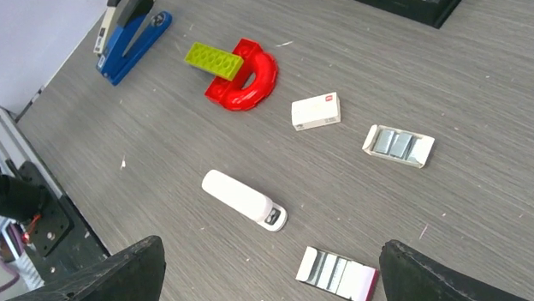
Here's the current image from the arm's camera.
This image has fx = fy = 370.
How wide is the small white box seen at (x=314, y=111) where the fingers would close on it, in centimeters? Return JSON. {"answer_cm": 3.4}
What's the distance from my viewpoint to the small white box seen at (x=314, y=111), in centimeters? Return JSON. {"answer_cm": 42.7}
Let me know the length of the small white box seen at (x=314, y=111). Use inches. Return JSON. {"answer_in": 2.2}
